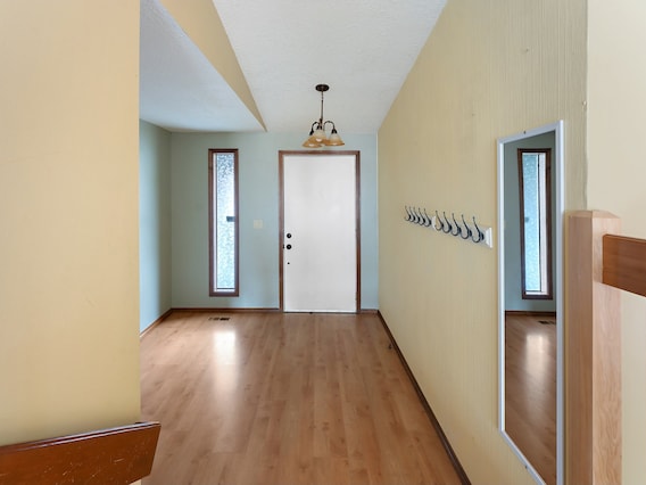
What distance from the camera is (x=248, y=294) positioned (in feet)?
15.1

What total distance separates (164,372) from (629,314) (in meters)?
3.00

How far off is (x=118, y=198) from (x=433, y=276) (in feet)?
5.77

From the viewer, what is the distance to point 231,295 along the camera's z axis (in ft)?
15.1

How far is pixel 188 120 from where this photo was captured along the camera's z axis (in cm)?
366

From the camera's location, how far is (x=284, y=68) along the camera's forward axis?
263 cm

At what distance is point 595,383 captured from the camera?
0.76m

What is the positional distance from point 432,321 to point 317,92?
2.10 m

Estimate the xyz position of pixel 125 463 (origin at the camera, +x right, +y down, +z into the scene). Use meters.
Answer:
(-0.42, 0.47, 0.74)

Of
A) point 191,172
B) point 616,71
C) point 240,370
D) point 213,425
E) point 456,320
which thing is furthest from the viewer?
point 191,172

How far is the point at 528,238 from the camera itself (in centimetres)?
118

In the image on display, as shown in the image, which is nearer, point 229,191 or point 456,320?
point 456,320

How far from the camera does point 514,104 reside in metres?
1.23

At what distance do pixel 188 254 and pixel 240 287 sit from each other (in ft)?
2.58

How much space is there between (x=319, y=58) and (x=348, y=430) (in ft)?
7.91

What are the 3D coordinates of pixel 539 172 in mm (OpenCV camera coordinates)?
(646, -209, 1106)

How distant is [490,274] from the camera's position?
143cm

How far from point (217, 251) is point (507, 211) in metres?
3.85

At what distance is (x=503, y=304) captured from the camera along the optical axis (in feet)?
4.36

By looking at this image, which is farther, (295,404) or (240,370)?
(240,370)

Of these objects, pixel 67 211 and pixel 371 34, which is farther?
pixel 371 34

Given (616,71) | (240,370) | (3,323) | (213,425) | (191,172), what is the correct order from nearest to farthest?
1. (3,323)
2. (616,71)
3. (213,425)
4. (240,370)
5. (191,172)

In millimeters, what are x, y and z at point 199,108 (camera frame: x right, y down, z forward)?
(-1106, -1193, 3177)
